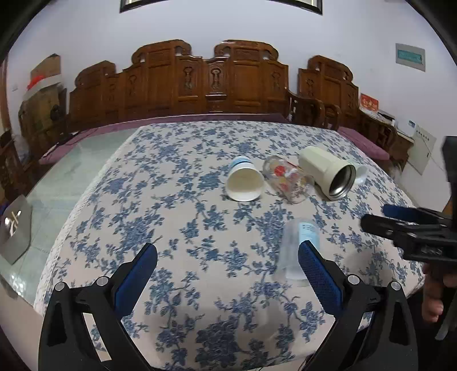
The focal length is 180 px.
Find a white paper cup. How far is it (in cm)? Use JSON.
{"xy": [245, 183], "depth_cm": 31.8}
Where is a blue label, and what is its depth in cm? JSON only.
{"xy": [309, 233], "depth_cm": 20.8}
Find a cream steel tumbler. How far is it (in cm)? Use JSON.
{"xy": [328, 173], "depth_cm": 30.9}
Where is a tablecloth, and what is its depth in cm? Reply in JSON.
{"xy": [171, 200], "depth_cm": 33.0}
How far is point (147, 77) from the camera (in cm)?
110.1
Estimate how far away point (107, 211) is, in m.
0.29
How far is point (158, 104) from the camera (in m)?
1.22
